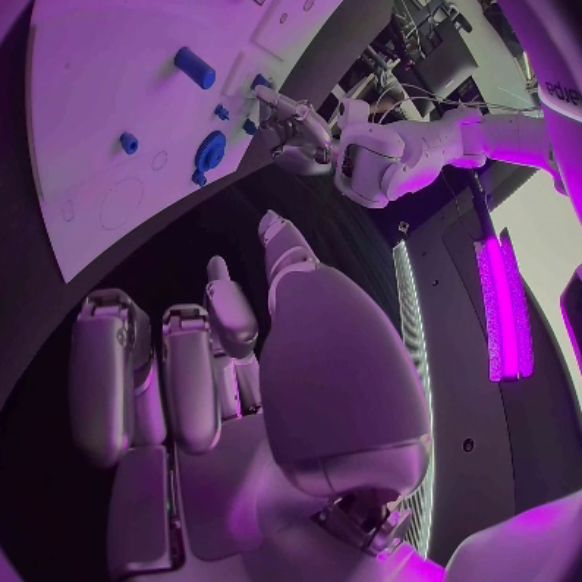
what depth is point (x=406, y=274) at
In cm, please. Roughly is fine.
220 centimetres, roughly.
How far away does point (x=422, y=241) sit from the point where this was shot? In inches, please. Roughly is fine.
92 inches, roughly.
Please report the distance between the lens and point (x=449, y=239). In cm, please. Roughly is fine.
The camera is 192 centimetres from point (x=449, y=239).
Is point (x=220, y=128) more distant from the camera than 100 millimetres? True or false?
true
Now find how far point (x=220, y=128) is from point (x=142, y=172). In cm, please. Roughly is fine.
About 14 centimetres.
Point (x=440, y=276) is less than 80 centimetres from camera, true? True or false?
false
